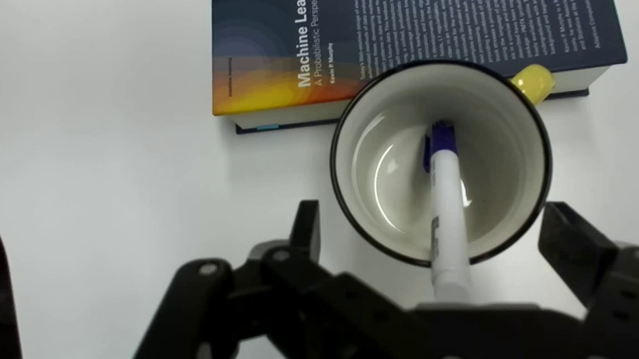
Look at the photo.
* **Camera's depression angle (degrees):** 74
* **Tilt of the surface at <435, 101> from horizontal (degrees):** 78
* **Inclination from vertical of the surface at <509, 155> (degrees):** 22
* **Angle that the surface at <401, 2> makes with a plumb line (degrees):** 89
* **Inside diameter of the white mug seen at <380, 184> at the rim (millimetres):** 86
